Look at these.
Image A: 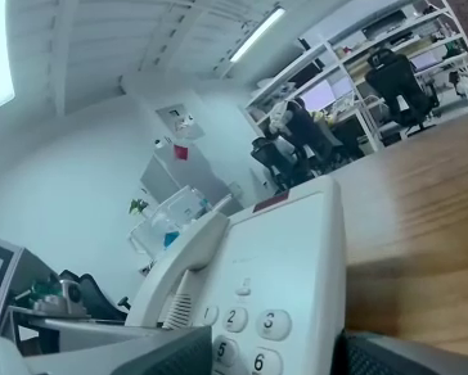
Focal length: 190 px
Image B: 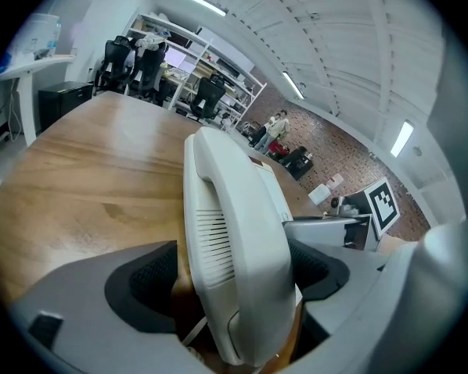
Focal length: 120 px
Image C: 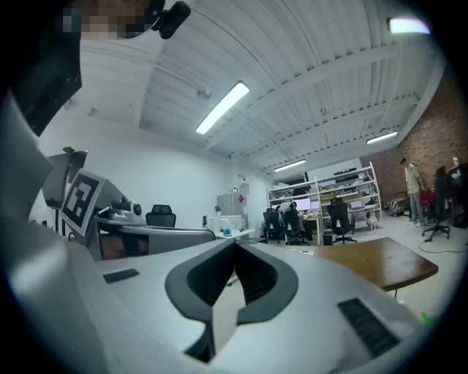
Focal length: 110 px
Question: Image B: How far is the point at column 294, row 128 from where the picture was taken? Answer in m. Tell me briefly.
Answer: Depth: 3.55 m.

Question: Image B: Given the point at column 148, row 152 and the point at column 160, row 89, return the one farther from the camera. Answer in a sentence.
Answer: That would be the point at column 160, row 89.

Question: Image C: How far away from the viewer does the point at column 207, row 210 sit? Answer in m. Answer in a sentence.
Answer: It's about 2.50 m away.

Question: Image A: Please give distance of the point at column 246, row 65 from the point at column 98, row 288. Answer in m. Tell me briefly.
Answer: Somewhere around 4.51 m.

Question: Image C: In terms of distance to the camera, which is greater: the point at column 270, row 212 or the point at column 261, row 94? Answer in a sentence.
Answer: The more distant is the point at column 270, row 212.

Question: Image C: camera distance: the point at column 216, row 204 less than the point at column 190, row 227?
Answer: No.

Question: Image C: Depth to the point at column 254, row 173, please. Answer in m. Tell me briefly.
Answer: Around 3.91 m.

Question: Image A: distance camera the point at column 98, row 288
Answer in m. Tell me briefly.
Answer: Close to 1.39 m.

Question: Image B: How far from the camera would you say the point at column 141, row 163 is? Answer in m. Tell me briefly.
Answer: 0.14 m.

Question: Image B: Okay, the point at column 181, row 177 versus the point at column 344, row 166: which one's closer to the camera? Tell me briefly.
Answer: Closer: the point at column 181, row 177

